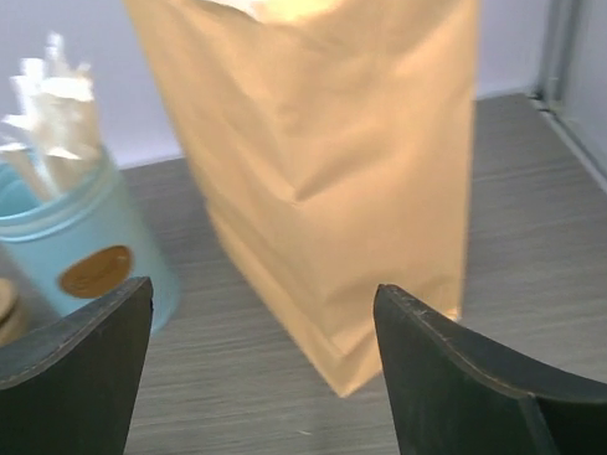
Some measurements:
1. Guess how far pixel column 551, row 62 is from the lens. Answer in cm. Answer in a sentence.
Relative to the camera, pixel column 551, row 62 sits at a depth of 58.3 cm.
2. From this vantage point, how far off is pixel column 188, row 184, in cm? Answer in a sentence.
Pixel column 188, row 184 has a depth from the camera of 57.3 cm.
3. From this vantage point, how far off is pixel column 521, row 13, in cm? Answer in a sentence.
The camera sees pixel column 521, row 13 at a depth of 56.9 cm.
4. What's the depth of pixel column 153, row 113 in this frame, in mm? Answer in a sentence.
The estimated depth of pixel column 153, row 113 from the camera is 627 mm.
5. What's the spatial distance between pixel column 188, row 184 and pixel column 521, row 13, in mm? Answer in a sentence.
From pixel column 188, row 184 to pixel column 521, row 13 it is 429 mm.
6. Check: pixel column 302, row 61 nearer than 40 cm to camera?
yes
